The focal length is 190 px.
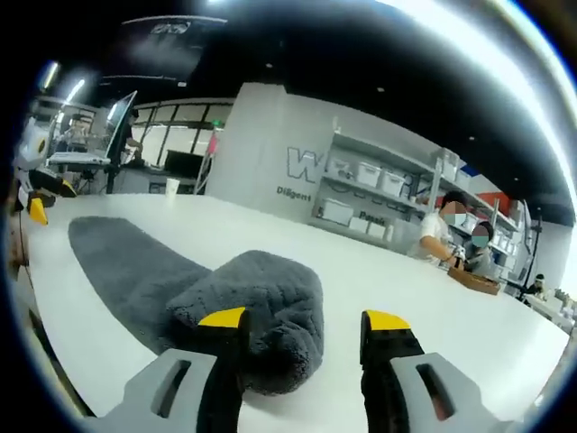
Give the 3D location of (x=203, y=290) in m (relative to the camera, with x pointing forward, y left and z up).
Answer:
(0.140, 0.080, -0.055)

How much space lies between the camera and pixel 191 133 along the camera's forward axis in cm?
328.7

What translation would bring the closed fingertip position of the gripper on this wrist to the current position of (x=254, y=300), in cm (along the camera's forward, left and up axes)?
(2.1, 4.8, -0.8)

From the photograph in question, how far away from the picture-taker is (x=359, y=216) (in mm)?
2796

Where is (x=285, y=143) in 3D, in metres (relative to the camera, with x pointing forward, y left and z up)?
(2.741, 0.203, 1.246)

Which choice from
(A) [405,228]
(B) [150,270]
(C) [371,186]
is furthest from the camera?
(C) [371,186]

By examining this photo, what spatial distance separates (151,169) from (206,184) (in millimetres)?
966

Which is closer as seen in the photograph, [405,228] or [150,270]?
[150,270]

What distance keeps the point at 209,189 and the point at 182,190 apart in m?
0.463

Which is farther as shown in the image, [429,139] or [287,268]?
[429,139]

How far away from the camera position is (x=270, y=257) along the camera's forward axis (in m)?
0.231

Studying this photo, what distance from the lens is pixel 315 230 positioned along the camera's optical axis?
107.5 centimetres

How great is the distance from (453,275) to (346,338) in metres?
1.061

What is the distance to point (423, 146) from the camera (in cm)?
260.2

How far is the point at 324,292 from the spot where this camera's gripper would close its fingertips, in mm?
224

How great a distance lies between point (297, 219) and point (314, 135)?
133.1 centimetres

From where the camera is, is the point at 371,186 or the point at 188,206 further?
the point at 371,186

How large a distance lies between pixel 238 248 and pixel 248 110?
2.948 m

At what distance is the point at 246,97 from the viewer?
8.350 feet

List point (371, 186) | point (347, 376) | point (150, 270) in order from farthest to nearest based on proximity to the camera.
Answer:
point (371, 186) > point (150, 270) > point (347, 376)

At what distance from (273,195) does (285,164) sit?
0.501 metres

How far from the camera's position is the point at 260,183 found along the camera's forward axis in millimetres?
2815

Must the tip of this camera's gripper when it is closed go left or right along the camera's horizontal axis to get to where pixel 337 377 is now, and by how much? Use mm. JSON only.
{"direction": "right", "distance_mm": 28}

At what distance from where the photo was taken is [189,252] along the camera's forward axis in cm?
31.9

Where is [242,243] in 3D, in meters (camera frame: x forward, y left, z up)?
(0.479, 0.146, -0.047)

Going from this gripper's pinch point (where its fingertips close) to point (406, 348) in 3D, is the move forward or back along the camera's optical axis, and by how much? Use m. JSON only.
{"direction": "back", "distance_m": 0.066}

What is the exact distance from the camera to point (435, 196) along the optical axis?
6.603ft
